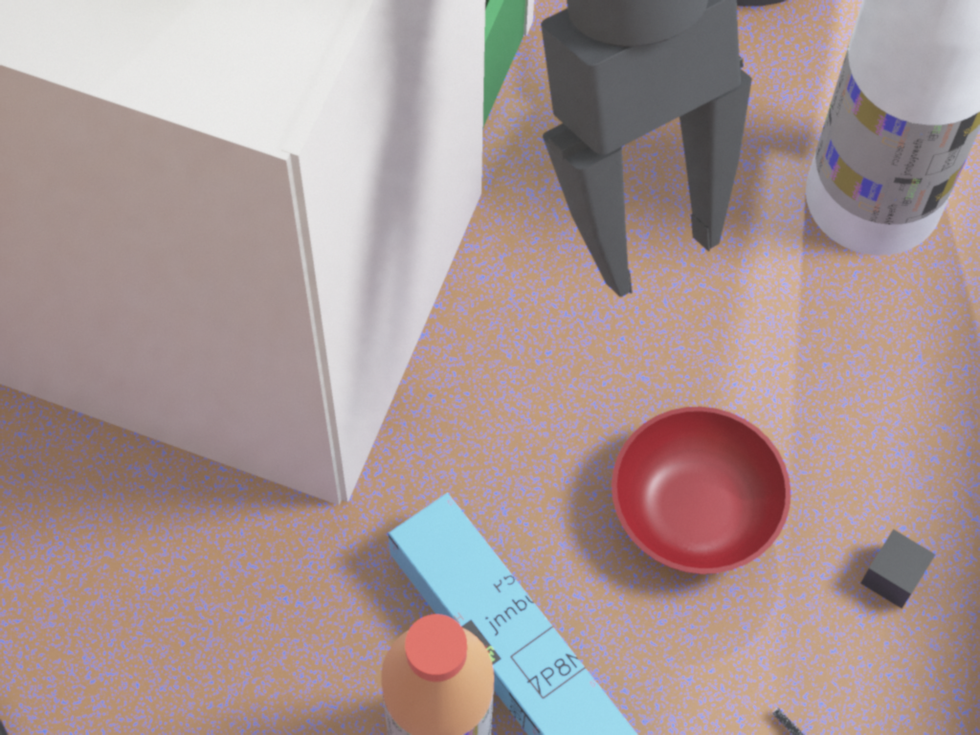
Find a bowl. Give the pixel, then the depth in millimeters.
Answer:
(701, 490), 1189 millimeters

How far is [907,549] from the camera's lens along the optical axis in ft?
3.774

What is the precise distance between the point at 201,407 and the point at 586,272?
27.1 cm

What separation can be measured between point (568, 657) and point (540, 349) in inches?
8.30

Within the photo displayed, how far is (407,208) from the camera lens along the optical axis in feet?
3.513

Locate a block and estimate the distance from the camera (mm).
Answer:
(898, 568), 1145 mm

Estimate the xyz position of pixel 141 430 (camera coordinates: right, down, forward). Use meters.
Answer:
(-0.209, 0.038, 1.197)

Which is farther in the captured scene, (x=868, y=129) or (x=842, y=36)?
(x=842, y=36)

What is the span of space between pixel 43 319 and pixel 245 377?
0.123 metres

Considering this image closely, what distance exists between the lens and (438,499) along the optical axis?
114.9 centimetres

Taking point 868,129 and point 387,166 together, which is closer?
point 387,166

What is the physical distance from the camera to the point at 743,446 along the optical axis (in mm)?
1186

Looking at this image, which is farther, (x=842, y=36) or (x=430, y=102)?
(x=842, y=36)

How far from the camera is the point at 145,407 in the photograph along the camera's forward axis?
1158mm

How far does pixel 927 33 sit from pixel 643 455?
299 millimetres

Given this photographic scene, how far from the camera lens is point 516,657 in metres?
1.110

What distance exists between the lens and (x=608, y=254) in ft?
3.196

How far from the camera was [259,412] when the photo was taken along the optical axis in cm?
109.7

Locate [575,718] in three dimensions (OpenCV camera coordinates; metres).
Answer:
(0.047, 0.192, 1.096)
